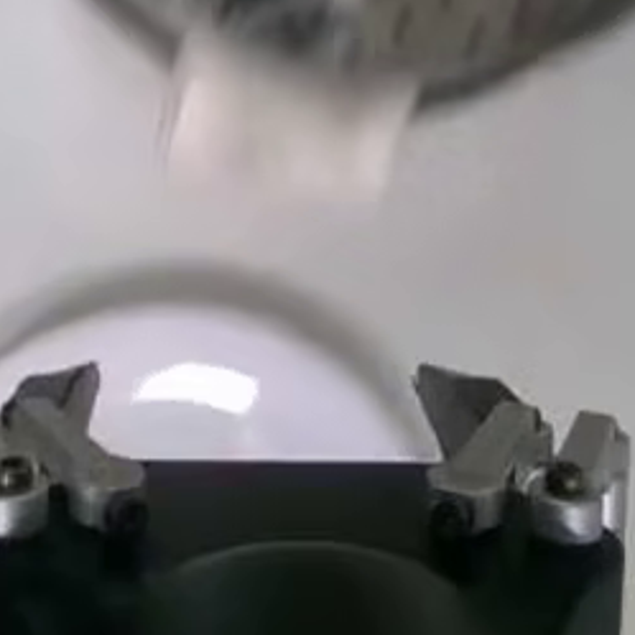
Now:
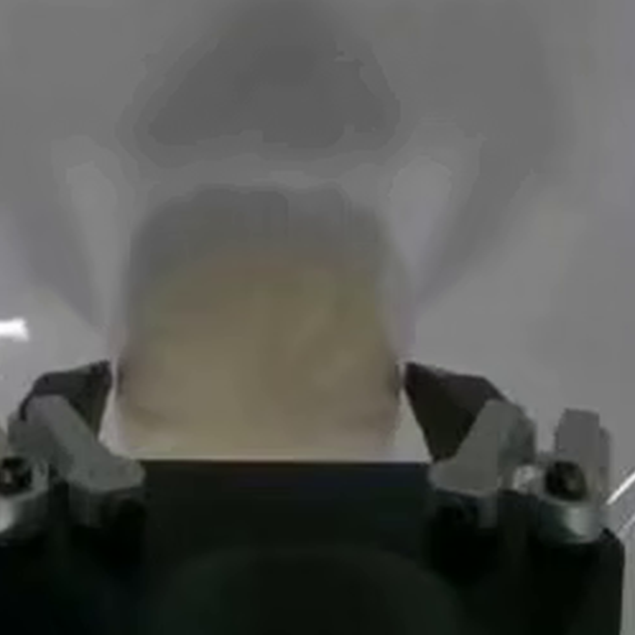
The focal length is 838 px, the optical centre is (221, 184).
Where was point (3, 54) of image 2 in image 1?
hidden
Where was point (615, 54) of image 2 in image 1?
hidden
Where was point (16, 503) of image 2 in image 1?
on the gripper
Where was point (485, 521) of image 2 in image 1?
on the gripper
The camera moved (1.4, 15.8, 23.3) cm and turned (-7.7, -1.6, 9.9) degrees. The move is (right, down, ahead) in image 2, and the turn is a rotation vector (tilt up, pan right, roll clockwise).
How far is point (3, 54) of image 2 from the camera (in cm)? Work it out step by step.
Same point in image 1: hidden, so can't triangulate
Depth by eye ≈ 23.7 cm
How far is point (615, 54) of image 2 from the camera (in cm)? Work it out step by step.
Same point in image 1: hidden, so can't triangulate
Depth by eye ≈ 23.9 cm
